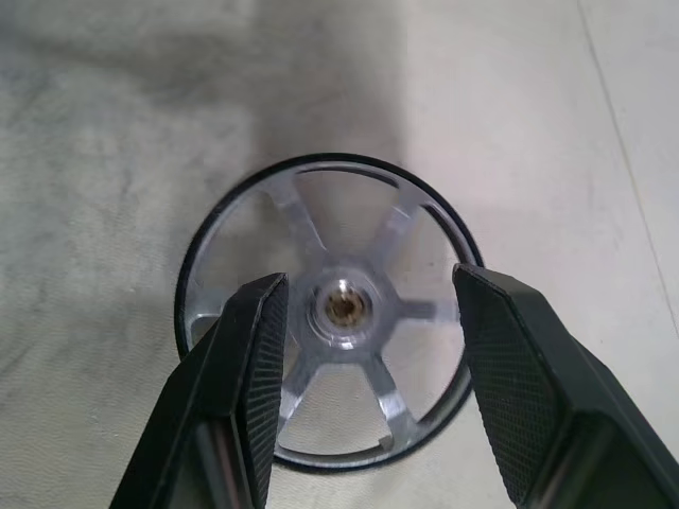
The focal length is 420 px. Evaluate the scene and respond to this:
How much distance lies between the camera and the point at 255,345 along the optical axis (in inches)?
2.72

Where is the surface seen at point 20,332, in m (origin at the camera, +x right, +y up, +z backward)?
(-0.078, -0.019, -0.102)

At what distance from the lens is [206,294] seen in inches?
4.37

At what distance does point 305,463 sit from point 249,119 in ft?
0.315

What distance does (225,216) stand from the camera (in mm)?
114

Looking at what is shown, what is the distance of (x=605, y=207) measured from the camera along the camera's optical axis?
0.171m

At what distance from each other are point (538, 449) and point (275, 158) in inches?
3.73

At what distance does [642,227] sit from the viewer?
0.181m

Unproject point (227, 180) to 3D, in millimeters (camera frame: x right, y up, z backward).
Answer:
(-30, 21, -118)

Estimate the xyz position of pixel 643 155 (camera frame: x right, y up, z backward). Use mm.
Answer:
(138, 45, -185)

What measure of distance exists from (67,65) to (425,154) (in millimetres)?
106

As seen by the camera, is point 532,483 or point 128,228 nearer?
point 532,483

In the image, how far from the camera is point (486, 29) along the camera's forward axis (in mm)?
151

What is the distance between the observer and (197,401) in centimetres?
6.0

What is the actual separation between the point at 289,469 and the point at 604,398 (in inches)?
2.90

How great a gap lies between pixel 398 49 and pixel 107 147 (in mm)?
94

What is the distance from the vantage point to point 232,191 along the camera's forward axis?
11.7 centimetres

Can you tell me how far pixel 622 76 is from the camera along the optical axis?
0.182m

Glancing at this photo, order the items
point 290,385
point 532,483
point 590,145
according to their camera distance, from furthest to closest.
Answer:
point 590,145 > point 290,385 > point 532,483

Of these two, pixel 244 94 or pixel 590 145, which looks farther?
pixel 590 145

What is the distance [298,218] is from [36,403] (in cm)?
8.0

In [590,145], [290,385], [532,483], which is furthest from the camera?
[590,145]
